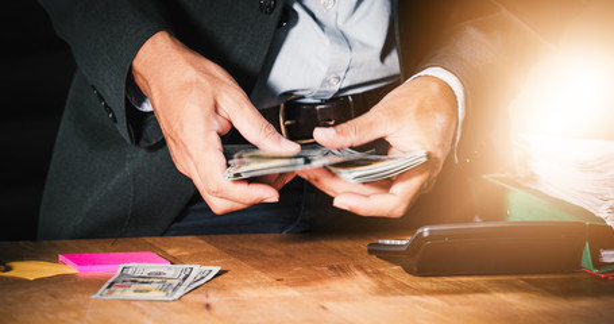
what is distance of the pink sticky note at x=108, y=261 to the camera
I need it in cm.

Approx. 77.7 cm.

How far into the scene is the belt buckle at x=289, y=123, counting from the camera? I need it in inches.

Approx. 38.3 in.

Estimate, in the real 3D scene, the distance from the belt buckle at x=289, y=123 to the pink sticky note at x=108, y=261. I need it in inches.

Approx. 11.6 in.

